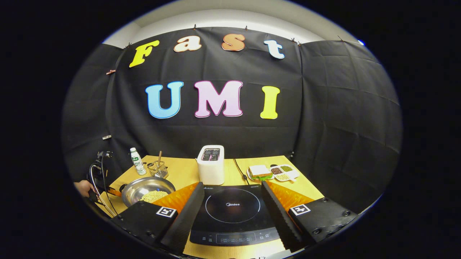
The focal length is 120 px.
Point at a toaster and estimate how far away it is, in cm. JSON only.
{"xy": [210, 164], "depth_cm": 50.3}
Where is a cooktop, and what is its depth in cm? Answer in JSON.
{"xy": [232, 212], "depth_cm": 31.2}
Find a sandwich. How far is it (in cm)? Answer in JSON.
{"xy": [260, 172], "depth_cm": 59.2}
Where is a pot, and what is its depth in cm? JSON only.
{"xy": [147, 189], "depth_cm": 39.3}
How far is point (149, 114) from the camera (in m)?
0.772
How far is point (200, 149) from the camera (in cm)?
94.4
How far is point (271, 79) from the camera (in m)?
0.886
